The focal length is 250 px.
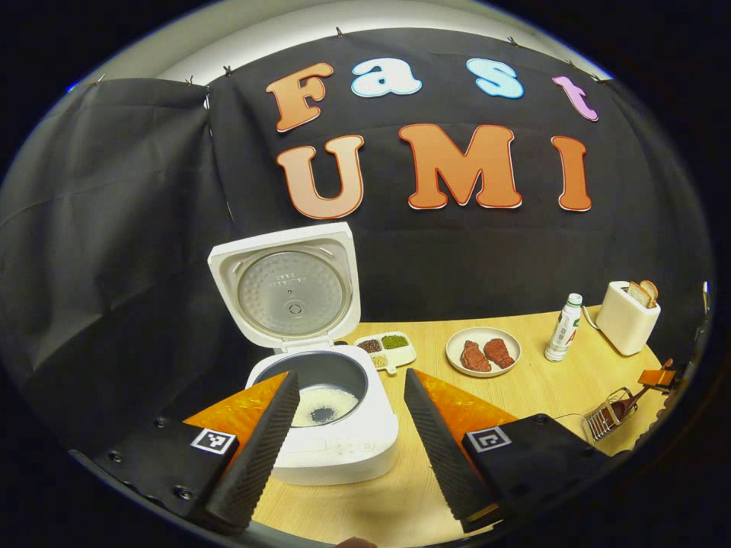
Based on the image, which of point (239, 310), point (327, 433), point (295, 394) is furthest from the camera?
point (239, 310)

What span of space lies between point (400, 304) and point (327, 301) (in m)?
0.48

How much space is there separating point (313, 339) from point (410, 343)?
30.6 centimetres

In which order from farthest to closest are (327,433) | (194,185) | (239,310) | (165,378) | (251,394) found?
(194,185), (165,378), (239,310), (327,433), (251,394)

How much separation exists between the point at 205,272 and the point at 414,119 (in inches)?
36.18

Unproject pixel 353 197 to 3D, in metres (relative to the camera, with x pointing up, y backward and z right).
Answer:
(0.280, -0.748, -0.035)

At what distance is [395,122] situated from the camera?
0.59 metres

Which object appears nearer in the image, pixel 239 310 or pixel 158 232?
pixel 239 310

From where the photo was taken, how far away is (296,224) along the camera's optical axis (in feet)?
2.91

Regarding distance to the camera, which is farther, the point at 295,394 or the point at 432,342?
the point at 432,342

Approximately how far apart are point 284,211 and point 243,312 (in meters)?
0.61

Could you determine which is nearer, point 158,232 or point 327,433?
point 327,433

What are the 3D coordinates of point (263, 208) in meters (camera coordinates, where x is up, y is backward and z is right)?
(0.304, -0.893, -0.408)

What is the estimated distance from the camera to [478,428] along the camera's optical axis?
0.07 m

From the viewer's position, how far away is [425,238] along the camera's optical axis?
73.1cm

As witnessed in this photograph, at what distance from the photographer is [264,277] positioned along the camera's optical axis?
37.4 cm

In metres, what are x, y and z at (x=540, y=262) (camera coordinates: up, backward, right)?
(0.044, -0.646, 0.573)

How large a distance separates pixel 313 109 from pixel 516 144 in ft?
2.20

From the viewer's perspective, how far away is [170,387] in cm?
49.8

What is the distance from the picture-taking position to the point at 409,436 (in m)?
0.35

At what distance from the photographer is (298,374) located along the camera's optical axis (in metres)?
0.44

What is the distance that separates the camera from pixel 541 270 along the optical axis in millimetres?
652

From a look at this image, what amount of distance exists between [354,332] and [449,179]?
619mm
